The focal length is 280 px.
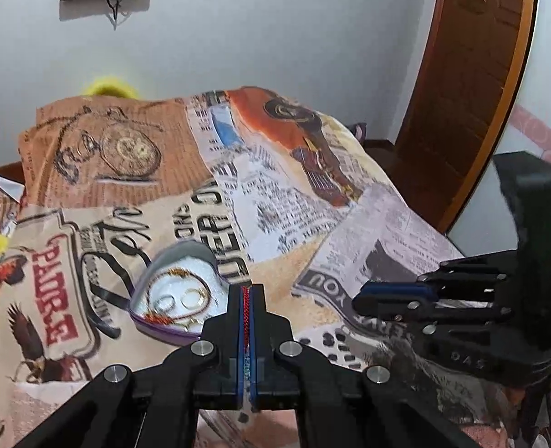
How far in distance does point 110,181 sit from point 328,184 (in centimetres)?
39.2

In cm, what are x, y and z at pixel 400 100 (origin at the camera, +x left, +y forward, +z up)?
(-104.0, 196.3, 98.7)

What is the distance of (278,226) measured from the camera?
1.144 feet

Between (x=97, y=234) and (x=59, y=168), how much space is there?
20.3 centimetres

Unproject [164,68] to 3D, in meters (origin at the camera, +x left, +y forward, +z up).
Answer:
(0.513, 1.107, 0.745)

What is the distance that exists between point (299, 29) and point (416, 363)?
1589 millimetres

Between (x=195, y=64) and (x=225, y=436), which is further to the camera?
(x=195, y=64)

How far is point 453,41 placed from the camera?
134.9cm

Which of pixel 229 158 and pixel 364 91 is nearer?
pixel 229 158

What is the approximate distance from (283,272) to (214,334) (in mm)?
209

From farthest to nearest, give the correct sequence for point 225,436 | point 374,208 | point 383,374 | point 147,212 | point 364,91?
point 364,91 > point 374,208 > point 147,212 > point 225,436 > point 383,374

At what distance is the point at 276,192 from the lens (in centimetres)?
40.4

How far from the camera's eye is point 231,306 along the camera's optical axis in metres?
0.10

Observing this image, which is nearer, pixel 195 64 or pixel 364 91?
pixel 195 64

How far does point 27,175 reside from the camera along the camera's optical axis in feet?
1.19

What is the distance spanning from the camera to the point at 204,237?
1.028ft

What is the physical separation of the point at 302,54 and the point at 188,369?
166.3 centimetres

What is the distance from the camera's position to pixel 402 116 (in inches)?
78.61

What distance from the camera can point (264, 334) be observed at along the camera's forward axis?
8.7 centimetres

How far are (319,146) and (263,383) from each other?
2.058ft

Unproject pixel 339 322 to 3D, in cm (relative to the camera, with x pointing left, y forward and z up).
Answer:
(-5.8, 23.4, -8.7)

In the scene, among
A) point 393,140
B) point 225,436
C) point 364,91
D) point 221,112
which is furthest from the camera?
point 393,140

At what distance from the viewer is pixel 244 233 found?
333 millimetres
